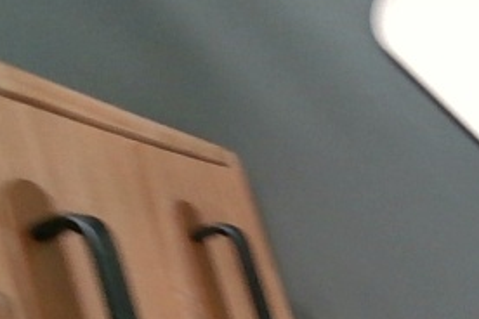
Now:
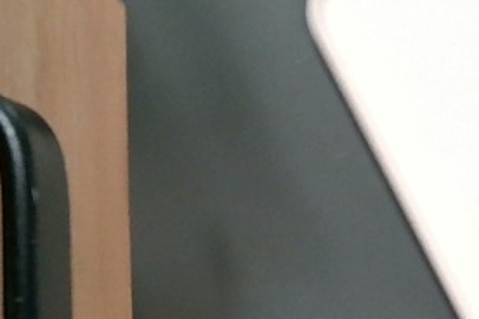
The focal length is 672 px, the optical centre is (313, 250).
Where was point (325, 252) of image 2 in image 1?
[444, 206]
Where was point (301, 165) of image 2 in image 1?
[406, 147]
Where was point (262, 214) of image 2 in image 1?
[387, 192]
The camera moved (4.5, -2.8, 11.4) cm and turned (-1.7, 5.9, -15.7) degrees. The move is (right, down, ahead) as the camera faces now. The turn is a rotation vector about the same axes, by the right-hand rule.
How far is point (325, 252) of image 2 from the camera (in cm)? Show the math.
Same point in image 1: (444, 206)
Lens distortion: small
Without the rotation = (444, 206) rotated by (1.7, -5.9, 15.7) degrees = (384, 214)
Shift in x = 384 - 325 = 59 px
Pixels from centre = 384 - 313 = 71 px
Depth = (focal length * move right - pixels from centre * move ahead) / shift = (672 * 4.5 - 71 * 11.4) / 59 = (3024 - 809.4) / 59 = 2214.6 / 59 = 37.5 cm
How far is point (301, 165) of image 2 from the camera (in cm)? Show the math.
Same point in image 1: (406, 147)
Lens distortion: small
Without the rotation = (406, 147) rotated by (1.7, -5.9, 15.7) degrees = (364, 147)
Shift in x = 364 - 301 = 63 px
Pixels from centre = 364 - 313 = 51 px
Depth = (focal length * move right - pixels from centre * move ahead) / shift = (672 * 4.5 - 51 * 11.4) / 63 = (3024 - 581.4) / 63 = 2442.6 / 63 = 38.8 cm
